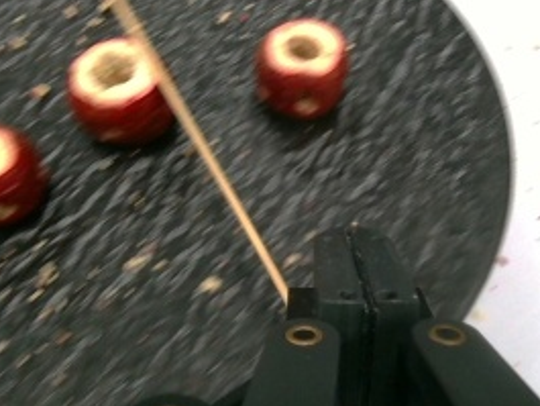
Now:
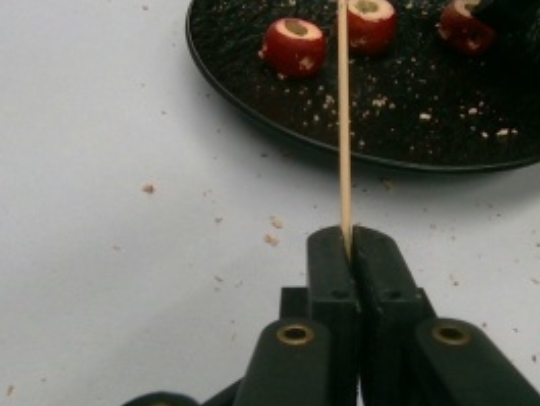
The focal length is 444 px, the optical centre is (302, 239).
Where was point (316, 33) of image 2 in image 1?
[6, 158]
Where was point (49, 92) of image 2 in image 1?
out of view
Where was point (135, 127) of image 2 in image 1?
out of view
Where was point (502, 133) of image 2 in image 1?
hidden
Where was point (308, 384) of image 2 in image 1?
on the gripper
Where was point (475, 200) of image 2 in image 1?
out of view
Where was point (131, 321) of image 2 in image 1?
out of view
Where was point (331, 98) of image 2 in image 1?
[50, 271]
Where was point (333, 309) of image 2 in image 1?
on the gripper
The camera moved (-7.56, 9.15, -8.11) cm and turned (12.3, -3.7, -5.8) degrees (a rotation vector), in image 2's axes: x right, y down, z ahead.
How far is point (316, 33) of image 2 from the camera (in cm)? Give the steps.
In image 1: (6, 158)
Lens distortion: small
With the camera's turn undone = (6, 158) rotated by (-12.3, 3.7, 5.8) degrees = (56, 229)
Parallax in x = 56 - 316 = -260 px
Pixels from centre = 56 - 302 = -246 px
Depth = (focal length · move right - pixels from centre · move ahead) / parallax = (444 · (-7.56) - (-246) · (-8.11)) / (-260) = (-3356.64 - 1995.06) / (-260) = -5351.7 / (-260) = 20.6 cm
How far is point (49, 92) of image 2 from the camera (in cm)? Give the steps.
In image 1: out of view, so can't triangulate
Depth ≈ 20.8 cm
